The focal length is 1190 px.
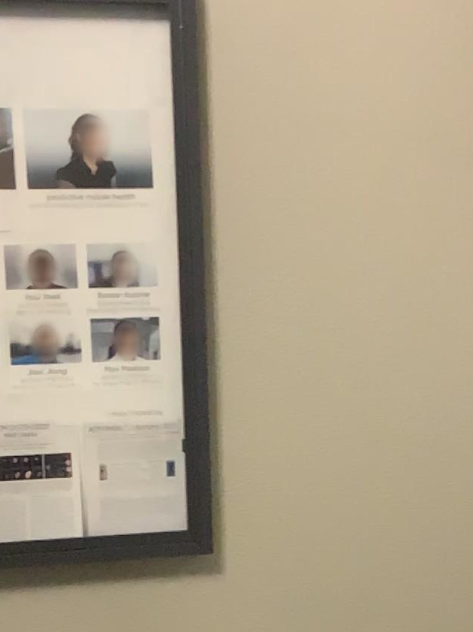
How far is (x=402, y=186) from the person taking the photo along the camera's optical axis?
8.21 feet

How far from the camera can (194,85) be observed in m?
2.43

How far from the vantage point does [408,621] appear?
2506 millimetres

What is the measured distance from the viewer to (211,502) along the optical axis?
2.44 metres

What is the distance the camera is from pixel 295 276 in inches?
97.2

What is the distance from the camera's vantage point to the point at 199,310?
2432 millimetres

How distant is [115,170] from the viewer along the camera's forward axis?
2393 millimetres

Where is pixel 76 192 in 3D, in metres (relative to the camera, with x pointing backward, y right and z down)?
(-2.38, -0.31, -0.24)

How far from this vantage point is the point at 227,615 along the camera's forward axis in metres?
2.44

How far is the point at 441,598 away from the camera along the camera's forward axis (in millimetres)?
2519
